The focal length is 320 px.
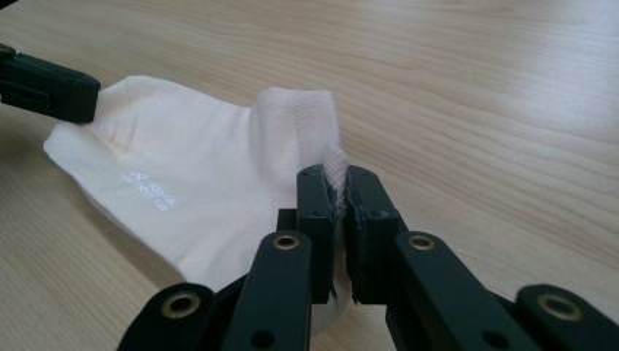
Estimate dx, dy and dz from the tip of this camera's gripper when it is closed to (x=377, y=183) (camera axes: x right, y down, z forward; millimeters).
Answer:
(11, -4, -22)

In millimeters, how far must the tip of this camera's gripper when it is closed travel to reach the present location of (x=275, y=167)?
26

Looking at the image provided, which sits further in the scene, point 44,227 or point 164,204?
point 44,227

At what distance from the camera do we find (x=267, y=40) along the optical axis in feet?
0.846

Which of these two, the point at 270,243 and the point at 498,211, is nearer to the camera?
the point at 270,243

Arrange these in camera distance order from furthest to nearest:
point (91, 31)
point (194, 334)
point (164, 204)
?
point (91, 31), point (164, 204), point (194, 334)

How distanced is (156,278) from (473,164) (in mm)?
168

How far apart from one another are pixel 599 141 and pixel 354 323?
15.6 cm

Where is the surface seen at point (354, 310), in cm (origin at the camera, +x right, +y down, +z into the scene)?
(1.9, 5.6, 13.1)

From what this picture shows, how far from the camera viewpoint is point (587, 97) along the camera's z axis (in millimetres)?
180

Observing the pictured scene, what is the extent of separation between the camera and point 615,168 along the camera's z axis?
0.152 m

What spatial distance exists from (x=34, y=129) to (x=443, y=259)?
28.8cm

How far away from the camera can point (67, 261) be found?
16.4 cm

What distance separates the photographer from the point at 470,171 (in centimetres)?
16.2

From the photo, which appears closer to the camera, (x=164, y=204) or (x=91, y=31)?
(x=164, y=204)

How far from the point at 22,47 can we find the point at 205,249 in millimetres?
348

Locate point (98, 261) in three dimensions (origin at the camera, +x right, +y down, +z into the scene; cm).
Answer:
(-10.8, 4.4, 16.1)

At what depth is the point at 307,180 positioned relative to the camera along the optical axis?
92 millimetres

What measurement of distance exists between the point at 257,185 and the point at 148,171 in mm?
70

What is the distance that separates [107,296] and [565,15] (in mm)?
336

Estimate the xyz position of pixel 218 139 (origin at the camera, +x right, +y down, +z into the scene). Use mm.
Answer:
(-46, -18, 163)

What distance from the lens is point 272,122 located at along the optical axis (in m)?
0.122

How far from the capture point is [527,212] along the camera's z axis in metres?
0.145

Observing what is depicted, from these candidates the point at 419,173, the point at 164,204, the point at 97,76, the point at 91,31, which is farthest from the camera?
the point at 91,31

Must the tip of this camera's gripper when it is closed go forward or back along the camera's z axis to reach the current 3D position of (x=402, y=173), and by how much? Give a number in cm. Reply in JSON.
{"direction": "forward", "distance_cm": 5.5}

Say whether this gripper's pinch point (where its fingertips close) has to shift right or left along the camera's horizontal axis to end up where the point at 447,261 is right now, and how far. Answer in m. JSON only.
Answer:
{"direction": "right", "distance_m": 0.019}

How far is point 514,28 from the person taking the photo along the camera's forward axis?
0.735 feet
